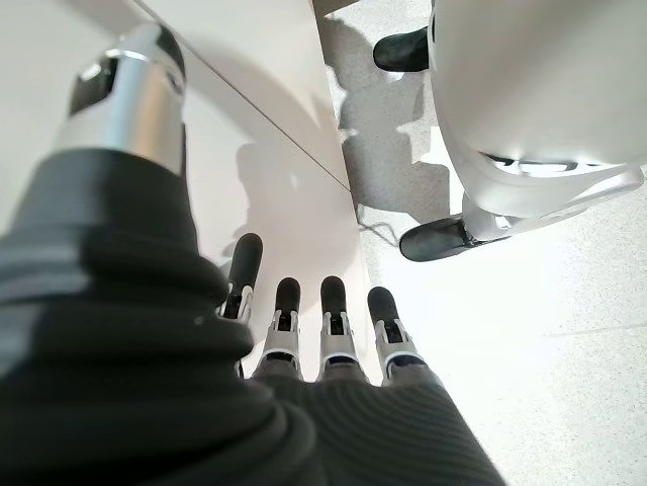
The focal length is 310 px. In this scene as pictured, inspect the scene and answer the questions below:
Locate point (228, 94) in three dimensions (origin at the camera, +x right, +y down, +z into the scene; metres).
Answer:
(-0.043, -0.077, 0.190)

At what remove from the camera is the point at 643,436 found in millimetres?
448

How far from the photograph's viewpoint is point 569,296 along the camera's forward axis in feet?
1.636

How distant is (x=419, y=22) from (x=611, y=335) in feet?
1.948

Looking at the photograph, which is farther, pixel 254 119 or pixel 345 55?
pixel 345 55

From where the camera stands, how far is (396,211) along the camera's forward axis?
575mm

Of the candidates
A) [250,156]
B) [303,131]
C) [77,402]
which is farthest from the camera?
[303,131]

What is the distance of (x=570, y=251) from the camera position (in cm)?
50.9

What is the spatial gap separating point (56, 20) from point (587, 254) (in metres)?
0.663

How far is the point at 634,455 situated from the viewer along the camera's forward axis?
1.467ft

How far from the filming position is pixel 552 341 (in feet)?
1.617

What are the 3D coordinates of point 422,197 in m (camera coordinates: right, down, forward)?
(0.213, -0.047, 0.567)

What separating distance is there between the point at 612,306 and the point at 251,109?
598mm

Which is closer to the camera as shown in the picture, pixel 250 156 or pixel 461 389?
pixel 250 156

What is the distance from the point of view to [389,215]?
1.896 feet

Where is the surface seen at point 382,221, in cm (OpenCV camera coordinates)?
(14.7, -0.6, 57.9)

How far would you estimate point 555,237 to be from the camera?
51.7cm

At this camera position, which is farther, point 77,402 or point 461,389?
point 461,389

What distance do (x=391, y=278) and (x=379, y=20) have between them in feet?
1.593

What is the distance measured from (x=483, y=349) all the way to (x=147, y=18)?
1.935 ft

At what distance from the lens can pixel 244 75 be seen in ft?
0.702

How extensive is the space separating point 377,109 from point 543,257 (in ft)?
1.210

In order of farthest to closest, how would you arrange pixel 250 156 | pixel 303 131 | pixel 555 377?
pixel 555 377 > pixel 303 131 > pixel 250 156
